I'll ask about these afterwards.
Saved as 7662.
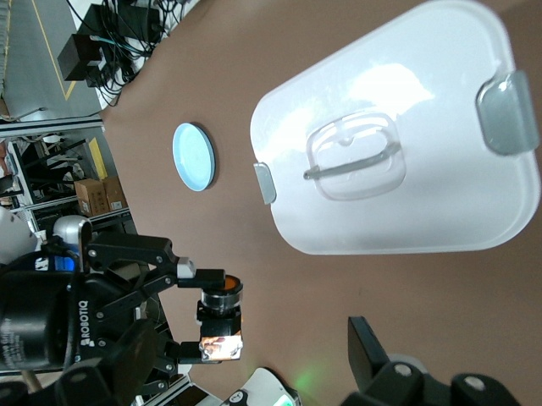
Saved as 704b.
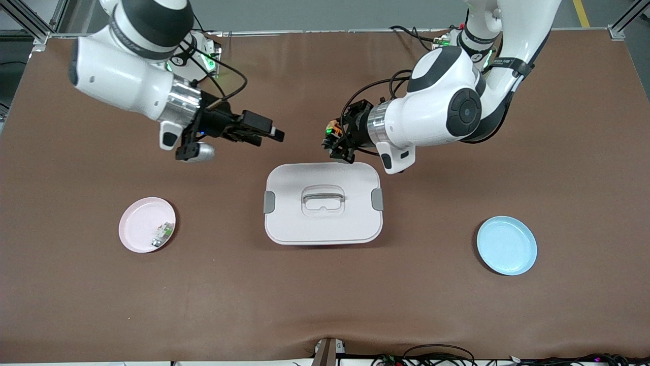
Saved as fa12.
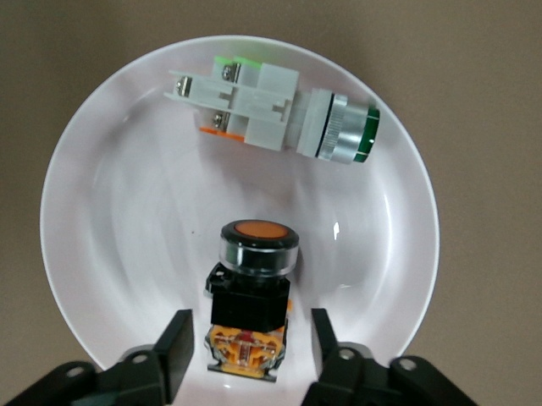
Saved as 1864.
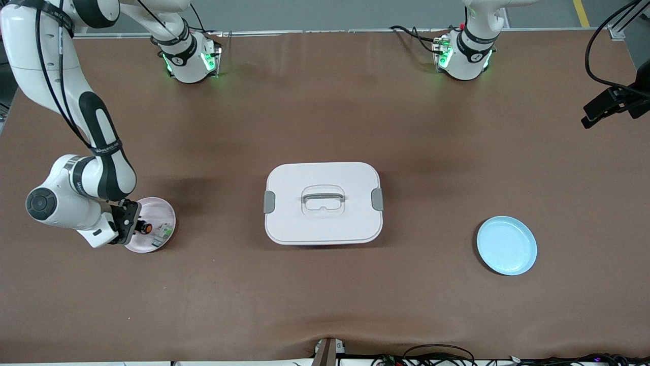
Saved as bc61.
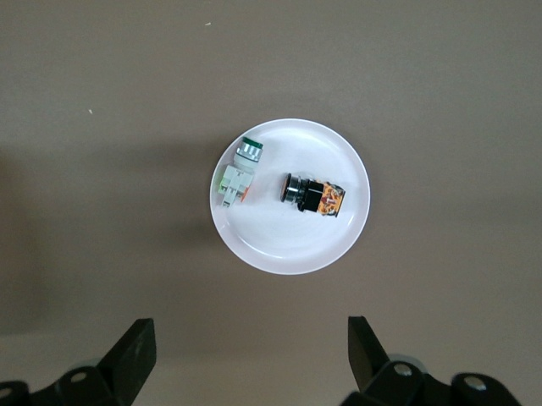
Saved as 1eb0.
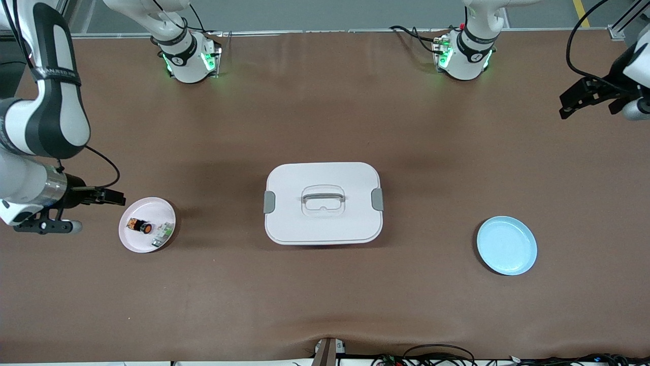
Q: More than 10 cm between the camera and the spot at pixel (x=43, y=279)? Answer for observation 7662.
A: yes
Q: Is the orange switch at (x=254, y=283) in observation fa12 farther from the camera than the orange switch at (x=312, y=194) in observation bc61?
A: no
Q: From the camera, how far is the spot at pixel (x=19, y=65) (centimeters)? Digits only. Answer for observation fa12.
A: 16.5
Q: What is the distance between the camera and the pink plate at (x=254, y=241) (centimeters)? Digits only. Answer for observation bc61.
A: 40.8
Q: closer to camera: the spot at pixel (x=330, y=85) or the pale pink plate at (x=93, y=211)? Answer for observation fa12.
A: spot at pixel (x=330, y=85)
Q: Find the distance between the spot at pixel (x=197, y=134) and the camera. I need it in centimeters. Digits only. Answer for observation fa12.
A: 16.0
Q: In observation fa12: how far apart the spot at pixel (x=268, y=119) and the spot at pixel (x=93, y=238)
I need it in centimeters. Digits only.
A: 11.6
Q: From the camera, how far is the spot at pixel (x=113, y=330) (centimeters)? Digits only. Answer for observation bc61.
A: 44.4
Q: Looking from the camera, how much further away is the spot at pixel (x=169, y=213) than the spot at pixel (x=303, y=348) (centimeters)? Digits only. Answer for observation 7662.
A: 32.6
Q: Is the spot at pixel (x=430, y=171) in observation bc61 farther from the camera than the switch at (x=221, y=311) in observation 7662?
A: yes
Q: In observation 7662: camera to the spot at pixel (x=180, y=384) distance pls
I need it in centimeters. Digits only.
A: 147.0
